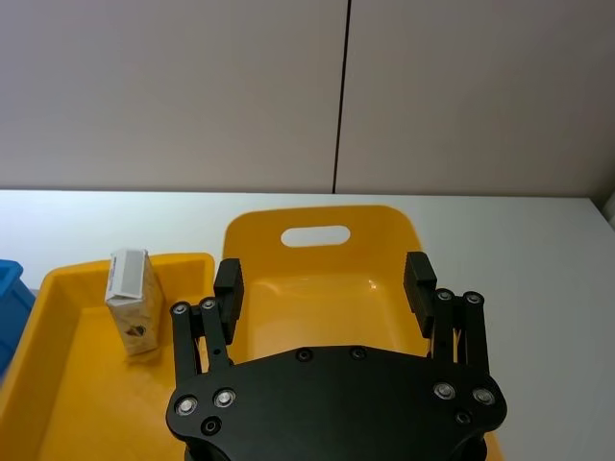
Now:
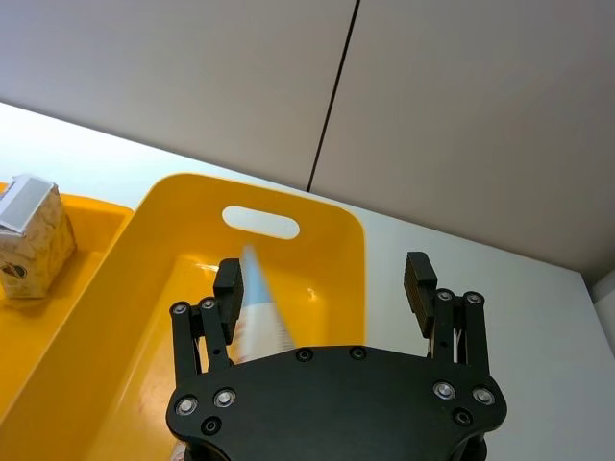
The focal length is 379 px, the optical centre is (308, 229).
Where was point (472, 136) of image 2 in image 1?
[473, 110]
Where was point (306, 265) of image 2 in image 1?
[360, 259]
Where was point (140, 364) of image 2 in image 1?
hidden
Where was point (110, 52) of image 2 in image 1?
[133, 118]
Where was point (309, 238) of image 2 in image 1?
[360, 238]
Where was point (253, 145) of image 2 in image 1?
[277, 165]
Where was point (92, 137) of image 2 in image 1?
[132, 197]
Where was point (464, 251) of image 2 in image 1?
[486, 208]
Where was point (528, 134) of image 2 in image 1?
[522, 96]
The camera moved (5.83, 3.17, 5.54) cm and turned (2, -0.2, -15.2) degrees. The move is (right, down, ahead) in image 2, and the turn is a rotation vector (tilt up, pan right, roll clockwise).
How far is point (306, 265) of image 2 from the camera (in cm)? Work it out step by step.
In image 1: (360, 259)
Lens distortion: small
With the camera's turn undone = (360, 259) rotated by (-2, 0.2, 15.2) degrees = (350, 285)
Disparity in x = 350 - 306 = 44 px
Pixels from centre = 350 - 308 = 42 px
Depth = (focal length · move right - pixels from centre · move ahead) / disparity = (379 · 5.83 - 42 · 5.54) / 44 = (2209.57 - 232.68) / 44 = 1976.89 / 44 = 44.9 cm
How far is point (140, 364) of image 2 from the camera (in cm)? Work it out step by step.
In image 1: hidden, so can't triangulate
Depth ≈ 34.9 cm
